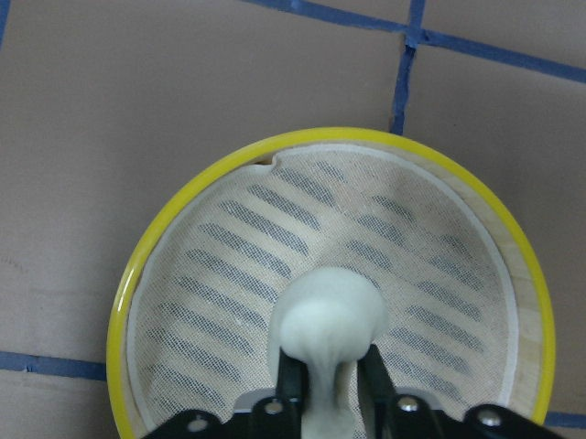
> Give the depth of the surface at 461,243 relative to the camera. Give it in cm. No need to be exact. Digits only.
24
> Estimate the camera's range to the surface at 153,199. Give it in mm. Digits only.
254
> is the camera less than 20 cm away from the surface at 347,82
No.
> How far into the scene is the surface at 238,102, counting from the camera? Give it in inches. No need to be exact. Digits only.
10
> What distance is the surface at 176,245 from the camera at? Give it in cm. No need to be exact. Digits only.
22
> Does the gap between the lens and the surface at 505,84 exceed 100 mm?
Yes.
